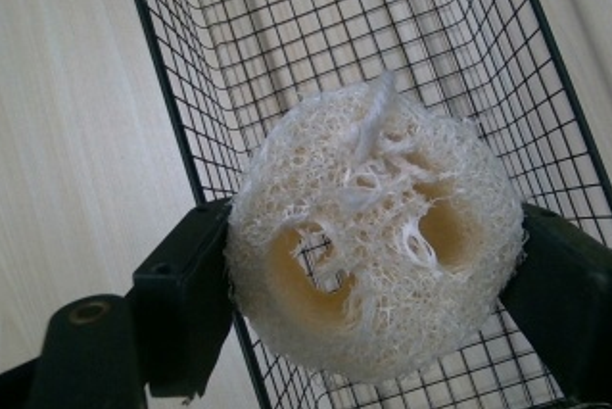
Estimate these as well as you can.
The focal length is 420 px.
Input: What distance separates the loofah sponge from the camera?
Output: Depth: 72 mm.
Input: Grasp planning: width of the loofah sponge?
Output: I'd estimate 51 mm.
